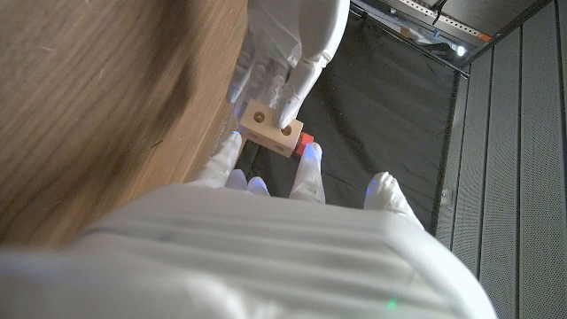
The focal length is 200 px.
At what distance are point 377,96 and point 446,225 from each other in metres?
1.049

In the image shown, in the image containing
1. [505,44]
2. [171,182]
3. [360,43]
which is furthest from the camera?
[505,44]

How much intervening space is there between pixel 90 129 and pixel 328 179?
2.243 feet

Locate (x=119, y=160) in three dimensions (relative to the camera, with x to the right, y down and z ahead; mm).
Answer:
(-181, -5, 212)

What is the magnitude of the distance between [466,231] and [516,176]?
0.416m

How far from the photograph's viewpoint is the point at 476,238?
1.198m

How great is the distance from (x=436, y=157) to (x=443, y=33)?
65.22 inches

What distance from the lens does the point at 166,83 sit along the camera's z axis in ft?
0.788

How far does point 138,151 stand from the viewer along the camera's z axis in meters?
0.235

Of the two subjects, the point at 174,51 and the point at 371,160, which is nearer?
the point at 174,51

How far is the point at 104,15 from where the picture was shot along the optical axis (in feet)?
0.492

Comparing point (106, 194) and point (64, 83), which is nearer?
point (64, 83)

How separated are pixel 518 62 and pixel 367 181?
5.664 ft

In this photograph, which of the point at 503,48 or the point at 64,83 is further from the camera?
the point at 503,48

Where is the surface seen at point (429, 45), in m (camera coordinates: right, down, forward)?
(1.392, -1.093, 1.928)

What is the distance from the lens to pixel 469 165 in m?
1.424

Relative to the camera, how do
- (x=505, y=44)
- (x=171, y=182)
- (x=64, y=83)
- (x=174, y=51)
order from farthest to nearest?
1. (x=505, y=44)
2. (x=171, y=182)
3. (x=174, y=51)
4. (x=64, y=83)

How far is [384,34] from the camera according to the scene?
99.0cm

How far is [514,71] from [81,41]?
2.325 meters

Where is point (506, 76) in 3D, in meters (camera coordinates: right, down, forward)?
(1.667, -0.630, 1.497)

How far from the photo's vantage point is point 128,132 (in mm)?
210

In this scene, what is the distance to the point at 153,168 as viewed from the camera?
10.72 inches

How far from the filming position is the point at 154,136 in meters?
0.252
